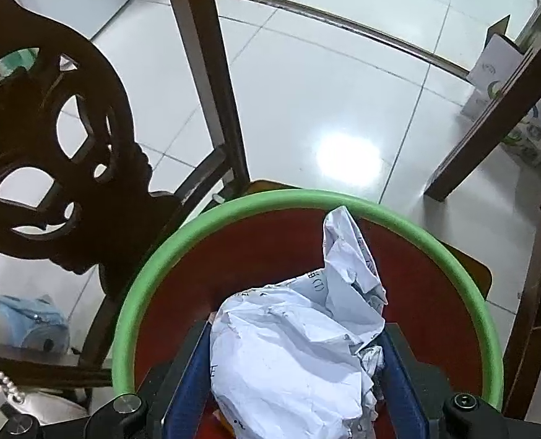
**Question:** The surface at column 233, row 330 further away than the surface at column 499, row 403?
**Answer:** No.

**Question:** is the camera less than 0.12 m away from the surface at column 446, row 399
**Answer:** Yes.

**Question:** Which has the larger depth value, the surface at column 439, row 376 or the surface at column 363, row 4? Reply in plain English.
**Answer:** For the surface at column 439, row 376 versus the surface at column 363, row 4, the deeper object is the surface at column 363, row 4.

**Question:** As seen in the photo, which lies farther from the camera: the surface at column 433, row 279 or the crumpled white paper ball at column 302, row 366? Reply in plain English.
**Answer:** Looking at the surface at column 433, row 279 and the crumpled white paper ball at column 302, row 366, the one further back is the surface at column 433, row 279.

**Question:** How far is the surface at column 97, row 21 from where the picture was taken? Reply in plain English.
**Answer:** Along the camera's viewing axis, the surface at column 97, row 21 is 1.193 m out.

